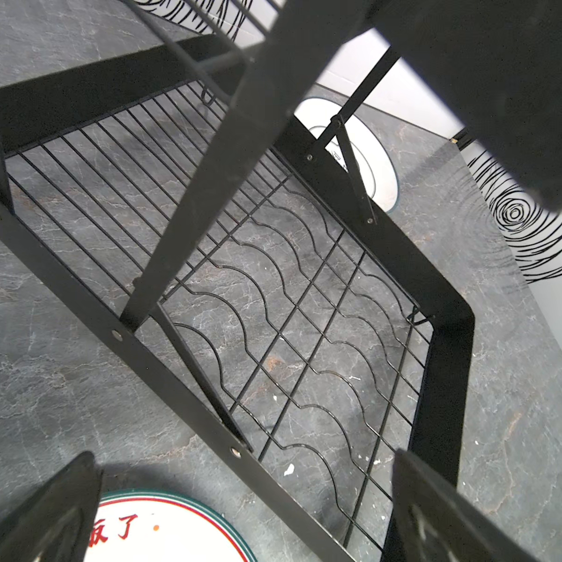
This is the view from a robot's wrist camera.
To grasp the dish rack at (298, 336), the jaws have to slide right.
Projected onto the approach axis, the distance from the fingertips to the dish rack comes to 19 centimeters.
